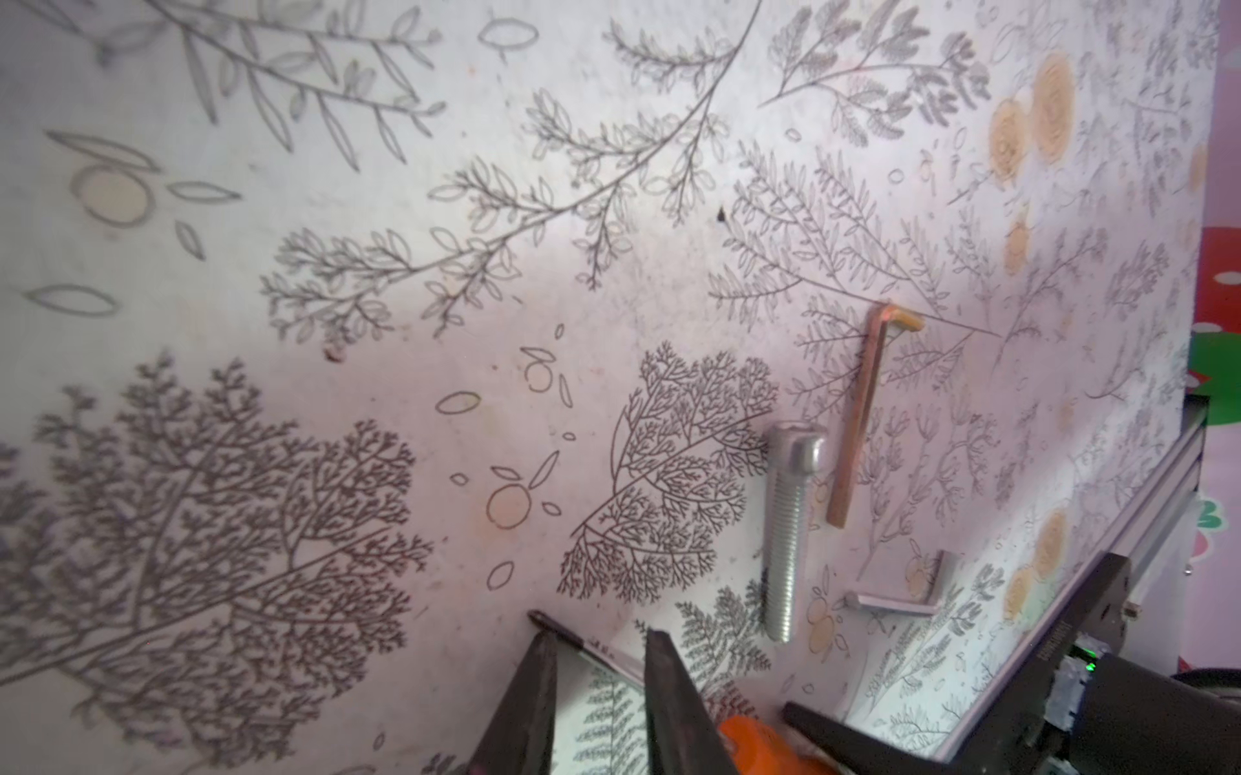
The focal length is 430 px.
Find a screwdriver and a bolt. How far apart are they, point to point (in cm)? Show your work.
Screwdriver: pixel (760, 752), depth ≈ 12.0 cm
Bolt: pixel (795, 440), depth ≈ 11.4 cm
Difference in the image plane ≈ 8.1 cm
Depth difference = 12.0 − 11.4 = 0.6 cm
Distance = √(difference in the image plane² + depth difference²) = √(8.1² + 0.6²) = 8.1 cm
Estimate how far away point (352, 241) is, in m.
0.072
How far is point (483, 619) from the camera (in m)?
0.091
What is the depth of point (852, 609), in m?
0.155
